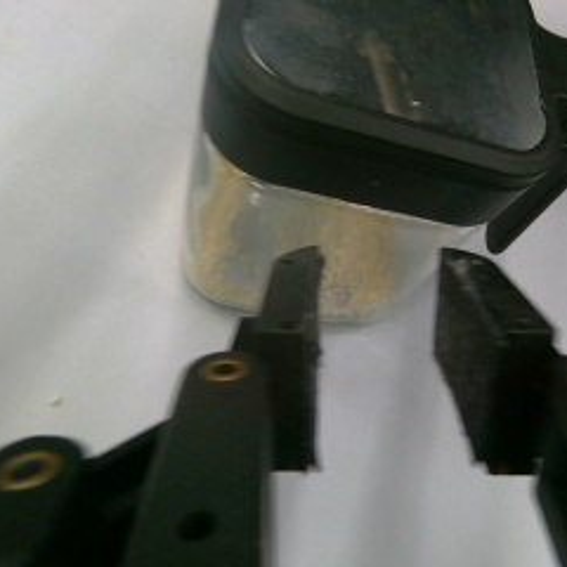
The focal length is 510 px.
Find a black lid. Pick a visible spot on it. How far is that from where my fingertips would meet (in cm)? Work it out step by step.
Where the fingertips would meet: pixel (374, 292), depth ≈ 11.2 cm
Black lid: pixel (379, 109), depth ≈ 9.8 cm
Ahead = object depth − fingertip depth = 9.8 − 11.2 = -1.4 cm
Right of the fingertips ≈ 0.0 cm
Down from the fingertips ≈ -3.5 cm
Total distance = √(ahead² + right² + down²) = √((-1.4)² + 0.0² + (-3.5)²) = 3.8 cm
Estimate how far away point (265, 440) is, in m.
0.06
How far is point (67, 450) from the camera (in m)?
0.06
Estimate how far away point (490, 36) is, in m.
0.12
